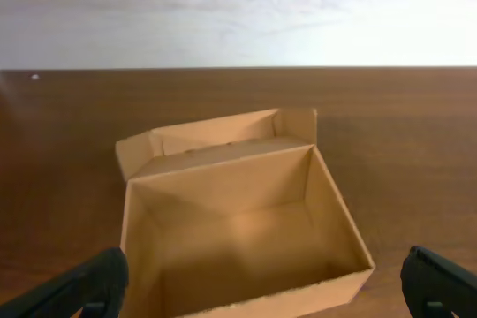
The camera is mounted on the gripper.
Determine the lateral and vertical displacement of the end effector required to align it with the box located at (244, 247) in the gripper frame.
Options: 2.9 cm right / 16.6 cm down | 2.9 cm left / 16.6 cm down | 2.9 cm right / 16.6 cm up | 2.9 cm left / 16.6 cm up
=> 2.9 cm left / 16.6 cm down
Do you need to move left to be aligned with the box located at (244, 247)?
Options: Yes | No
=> Yes
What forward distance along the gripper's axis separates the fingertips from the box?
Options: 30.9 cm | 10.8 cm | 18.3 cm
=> 18.3 cm
